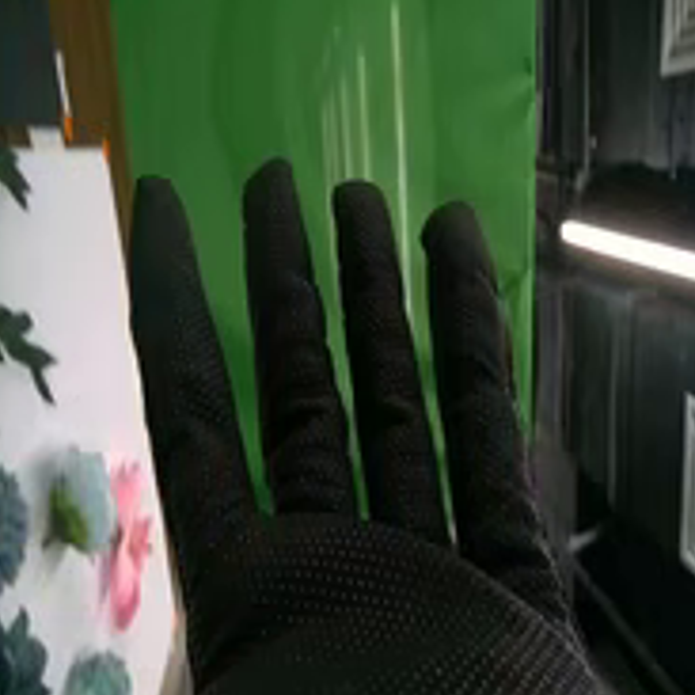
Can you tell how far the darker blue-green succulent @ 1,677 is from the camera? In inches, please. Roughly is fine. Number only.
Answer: 9
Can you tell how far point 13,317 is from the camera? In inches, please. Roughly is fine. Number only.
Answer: 11
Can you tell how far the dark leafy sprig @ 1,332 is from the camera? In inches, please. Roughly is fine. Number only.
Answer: 10
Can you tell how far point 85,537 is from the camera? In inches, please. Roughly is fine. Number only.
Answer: 12
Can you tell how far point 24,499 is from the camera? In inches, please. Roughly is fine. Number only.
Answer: 10
